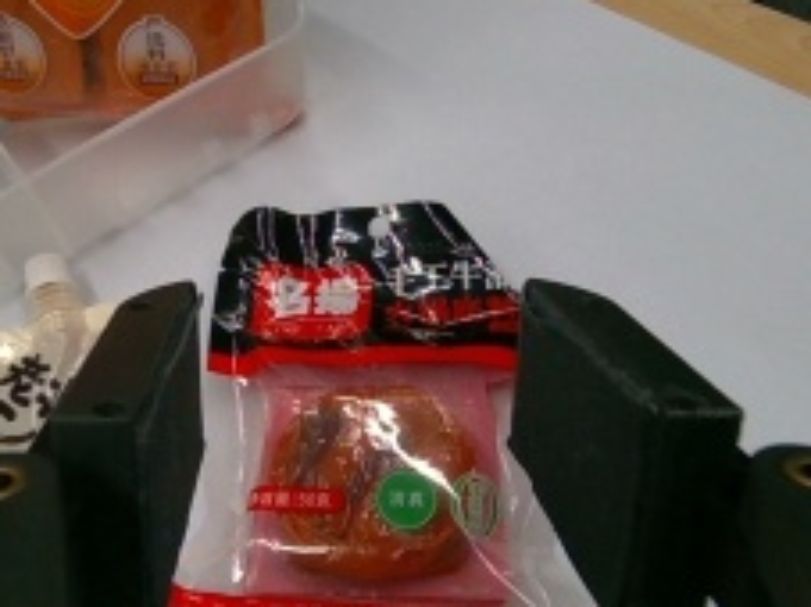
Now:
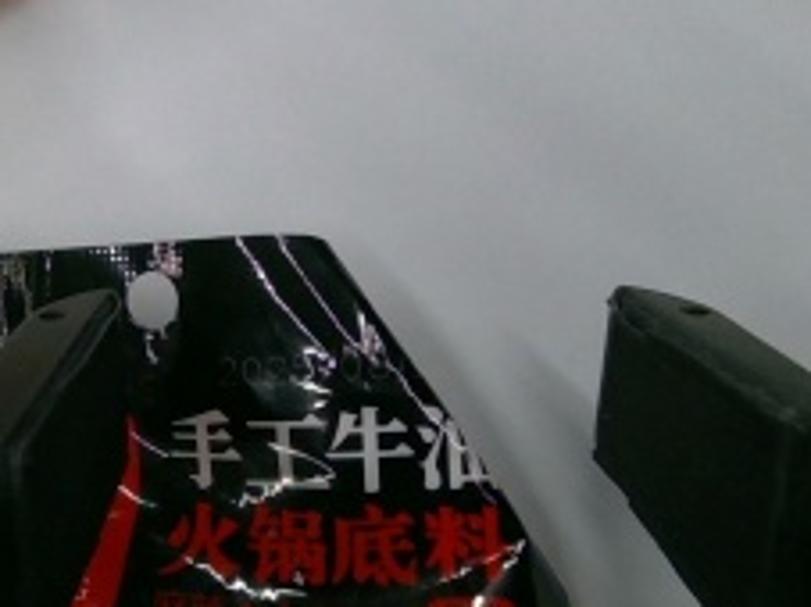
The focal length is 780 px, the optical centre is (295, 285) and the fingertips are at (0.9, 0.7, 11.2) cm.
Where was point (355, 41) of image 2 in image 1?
[445, 153]
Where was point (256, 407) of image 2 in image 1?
[421, 260]
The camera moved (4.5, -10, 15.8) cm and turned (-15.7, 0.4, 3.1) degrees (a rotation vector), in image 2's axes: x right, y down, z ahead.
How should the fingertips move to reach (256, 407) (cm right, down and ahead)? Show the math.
Match in image 1: (421, 260)
Lens distortion: small
With the camera's turn undone = (421, 260) rotated by (15.7, -0.4, -3.1) degrees = (414, 32)
Shift in y = 32 - 407 = -375 px
Pixels from centre = 32 - 285 = -253 px
Depth = (focal length * move down - pixels from centre * move ahead) / shift = (780 * (-10) - (-253) * 15.8) / (-375) = (-7800 - (-3997.4)) / (-375) = -3802.6 / (-375) = 10.1 cm
Right of the camera = (x - centre x) * depth / focal length = (256 - 295) * 10.1 / 780 = -0.5 cm
Down from the camera = (y - centre y) * depth / focal length = (407 - 285) * 10.1 / 780 = 1.6 cm
From the fingertips = (right, down, depth) - fingertips = (-0.5, 1.6, 10.1) - (0.9, 0.7, 11.2) = (-1.4, 0.9, -1.1) cm
Between the fingers? yes
